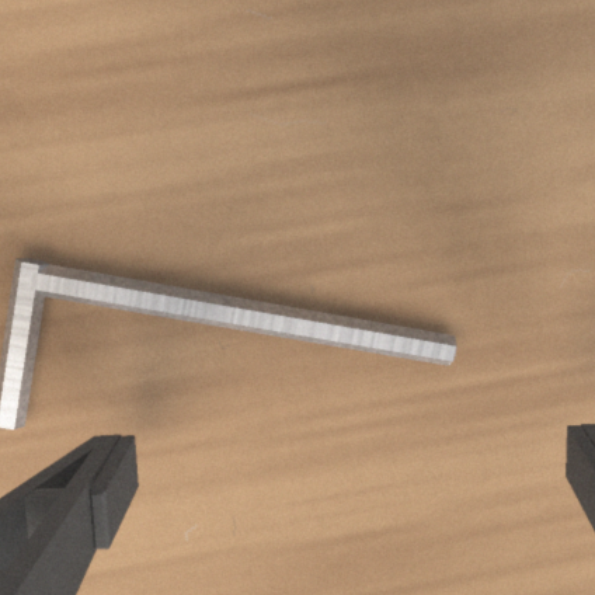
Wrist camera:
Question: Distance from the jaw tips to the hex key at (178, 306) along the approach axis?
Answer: 10 millimeters

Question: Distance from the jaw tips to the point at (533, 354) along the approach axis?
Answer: 20 millimeters

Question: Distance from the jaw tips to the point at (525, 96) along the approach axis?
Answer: 21 millimeters

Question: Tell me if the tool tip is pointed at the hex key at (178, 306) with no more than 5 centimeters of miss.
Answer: yes

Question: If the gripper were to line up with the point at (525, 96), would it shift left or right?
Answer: right

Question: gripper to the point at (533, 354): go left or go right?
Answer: right

